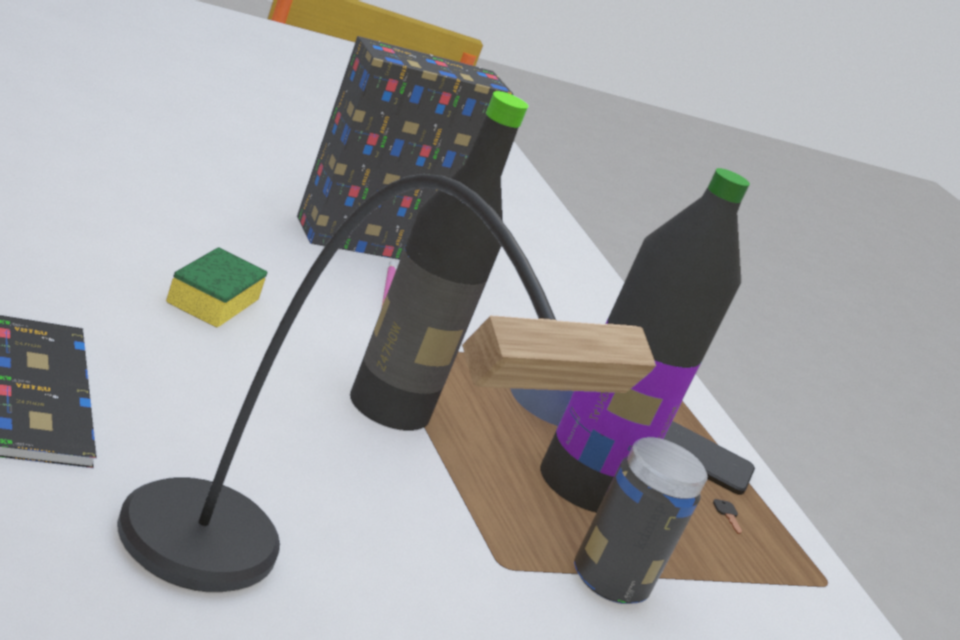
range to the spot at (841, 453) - 3.8 meters
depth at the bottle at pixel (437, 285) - 1.1 meters
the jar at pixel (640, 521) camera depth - 1.0 meters
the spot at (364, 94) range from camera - 1.4 meters
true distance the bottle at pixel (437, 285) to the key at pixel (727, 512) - 0.4 meters
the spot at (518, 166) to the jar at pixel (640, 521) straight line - 1.0 meters
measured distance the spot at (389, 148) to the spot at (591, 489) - 0.5 meters
